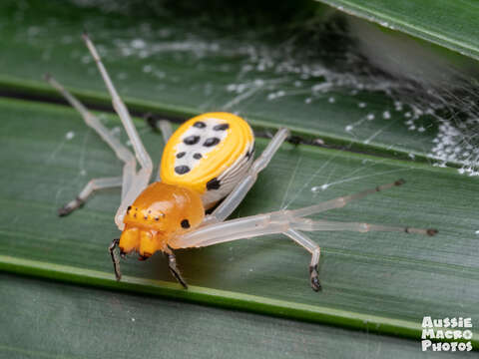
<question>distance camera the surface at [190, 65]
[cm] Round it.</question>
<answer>Maybe 4 cm.</answer>
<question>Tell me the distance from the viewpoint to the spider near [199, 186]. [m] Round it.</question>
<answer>Depth: 0.03 m.</answer>
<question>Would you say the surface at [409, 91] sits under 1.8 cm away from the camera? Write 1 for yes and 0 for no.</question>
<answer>0</answer>
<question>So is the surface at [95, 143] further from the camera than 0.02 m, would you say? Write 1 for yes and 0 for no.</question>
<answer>1</answer>
